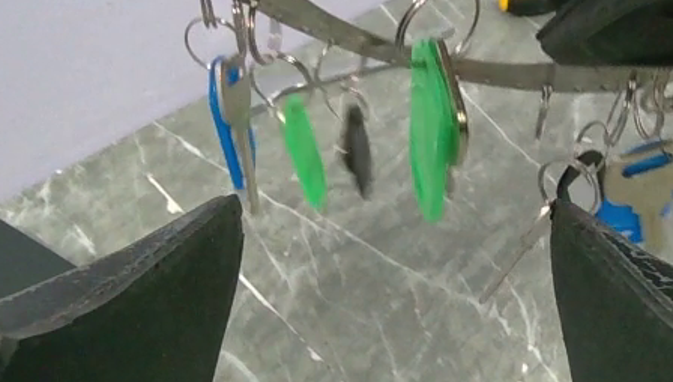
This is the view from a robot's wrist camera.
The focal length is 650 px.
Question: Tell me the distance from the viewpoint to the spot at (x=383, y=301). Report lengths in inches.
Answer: About 16.0 inches.

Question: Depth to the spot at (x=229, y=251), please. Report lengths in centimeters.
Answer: It's 14.4 centimeters away.

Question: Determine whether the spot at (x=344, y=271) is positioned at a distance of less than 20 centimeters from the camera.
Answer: no

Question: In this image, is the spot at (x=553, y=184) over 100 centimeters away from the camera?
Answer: no

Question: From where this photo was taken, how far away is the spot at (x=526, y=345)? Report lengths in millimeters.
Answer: Somewhere near 375 millimeters.

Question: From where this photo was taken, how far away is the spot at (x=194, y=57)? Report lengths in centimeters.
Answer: The depth is 53.4 centimeters.

